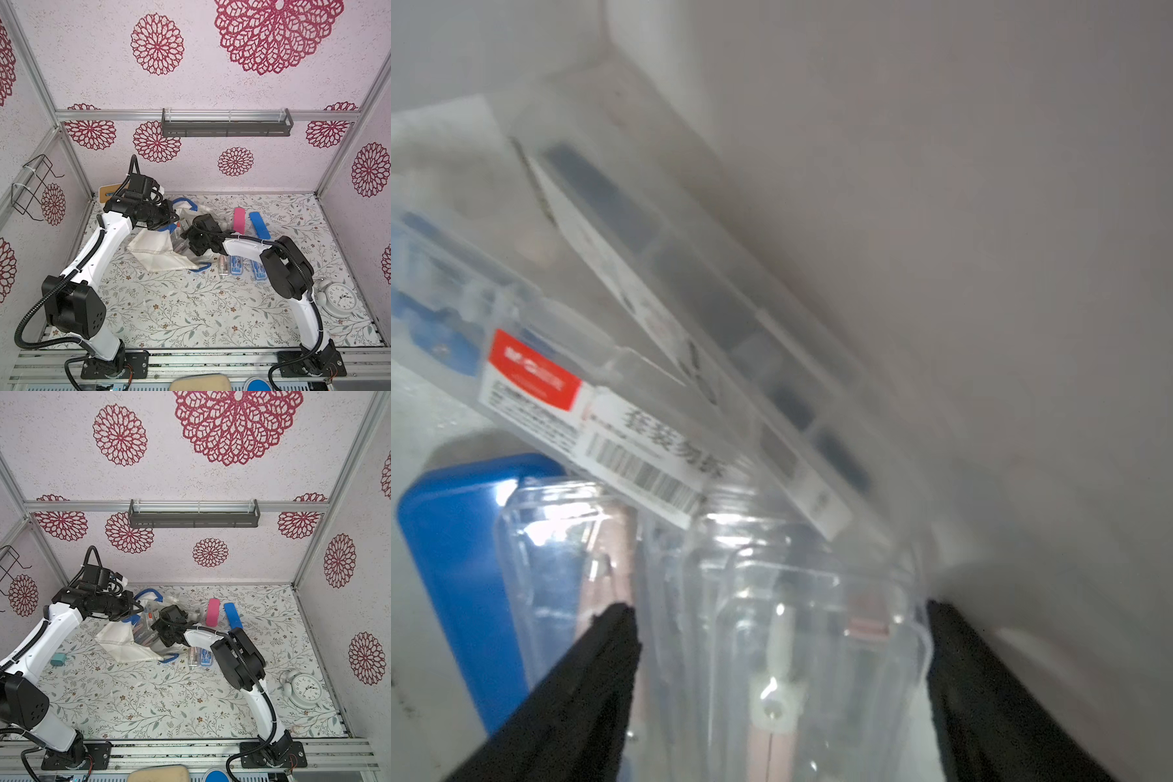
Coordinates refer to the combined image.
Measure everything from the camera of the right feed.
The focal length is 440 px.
Operator: the move, not forward, that aims the claw at the red label at (539, 365)? (in cm) No need to be exact. Say it as you would aloud.
Robot: five centimetres left, then five centimetres up
Operator: Tell me which way, left or right, the TCP should go for the blue case at (452, 535).
Robot: left
